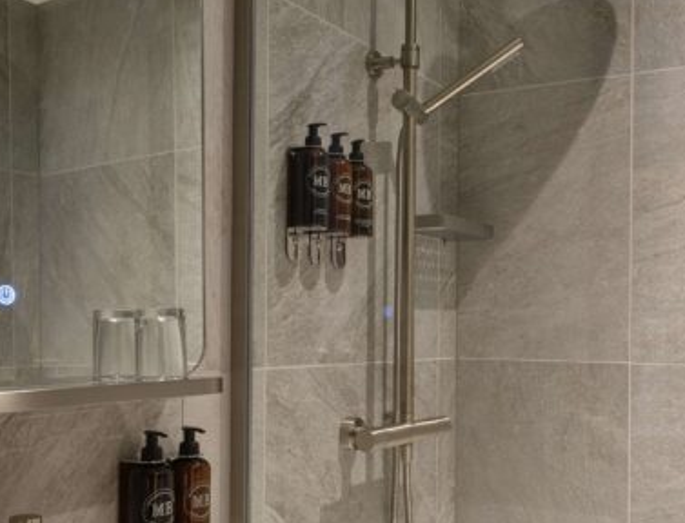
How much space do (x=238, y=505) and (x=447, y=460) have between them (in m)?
0.36

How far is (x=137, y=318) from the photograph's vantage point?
1.22 meters

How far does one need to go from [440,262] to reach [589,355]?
0.97ft

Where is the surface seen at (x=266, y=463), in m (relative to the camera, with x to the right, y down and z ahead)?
(-0.13, 0.34, 1.44)

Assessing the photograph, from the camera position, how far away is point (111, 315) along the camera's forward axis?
1.21 m

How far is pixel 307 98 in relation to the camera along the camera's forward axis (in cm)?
148

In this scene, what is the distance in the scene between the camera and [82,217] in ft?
3.99

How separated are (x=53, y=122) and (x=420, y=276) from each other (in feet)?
2.06

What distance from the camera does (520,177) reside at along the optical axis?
1410 millimetres

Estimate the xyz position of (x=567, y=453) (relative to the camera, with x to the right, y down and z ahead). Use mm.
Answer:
(374, 318, 1383)

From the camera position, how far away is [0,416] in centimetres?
110

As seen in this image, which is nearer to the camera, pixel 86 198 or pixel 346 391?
pixel 86 198

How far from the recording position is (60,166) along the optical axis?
120 centimetres

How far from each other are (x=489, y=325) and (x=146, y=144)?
62 cm

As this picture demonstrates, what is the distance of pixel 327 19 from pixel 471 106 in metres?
0.29

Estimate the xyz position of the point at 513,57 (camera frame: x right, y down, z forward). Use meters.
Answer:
(0.29, -0.34, 1.42)

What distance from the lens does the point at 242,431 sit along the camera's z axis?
143 centimetres

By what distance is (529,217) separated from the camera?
4.60ft

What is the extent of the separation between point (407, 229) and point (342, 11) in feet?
1.29

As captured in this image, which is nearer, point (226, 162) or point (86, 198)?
point (86, 198)
